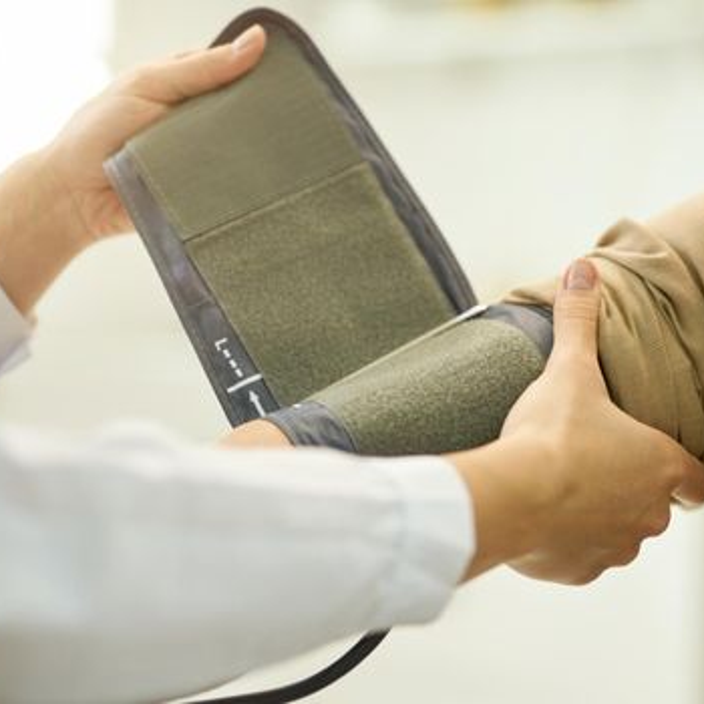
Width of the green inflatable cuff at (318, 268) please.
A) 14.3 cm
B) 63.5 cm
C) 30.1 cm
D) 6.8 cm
A
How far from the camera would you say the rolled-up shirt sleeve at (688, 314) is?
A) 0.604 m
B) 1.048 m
B
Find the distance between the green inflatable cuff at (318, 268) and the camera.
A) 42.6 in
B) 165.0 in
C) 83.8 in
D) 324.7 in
A
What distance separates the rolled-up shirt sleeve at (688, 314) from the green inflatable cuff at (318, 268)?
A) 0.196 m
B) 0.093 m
A
